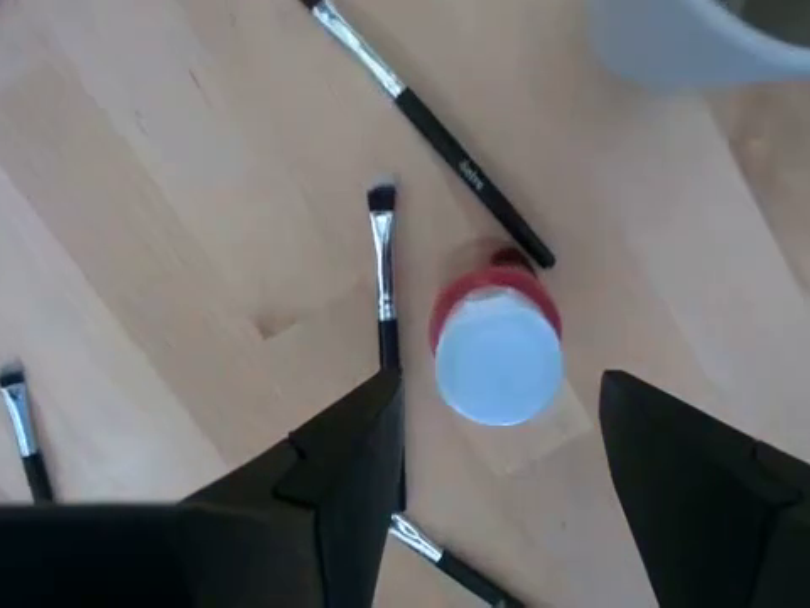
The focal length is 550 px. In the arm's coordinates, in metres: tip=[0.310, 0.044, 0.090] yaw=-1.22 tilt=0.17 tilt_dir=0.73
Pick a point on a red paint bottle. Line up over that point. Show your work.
Red paint bottle: pixel (496, 350)
Where the gripper would land: (508, 384)
Error right in the picture ~ -0.003 m
Error up in the picture ~ 0.007 m
Picture right, in the arm's axes = (cos(yaw), sin(yaw)) = (cos(-1.22), sin(-1.22)) = (0.344, -0.939)
Picture up, in the arm's axes = (-sin(yaw), cos(yaw)) = (0.939, 0.344)
Move = error right * picture right + error up * picture up = -0.003 * (0.344, -0.939) + 0.007 * (0.939, 0.344) = (0.006, 0.005) m
New position = tip + move = (0.310, 0.044) + (0.006, 0.005) = (0.316, 0.049) m
Distance to move = sqrt(0.006**2 + 0.005**2) = 0.008 m
Lined up already (within 0.02 m)? 0.008 < 0.02, so yes
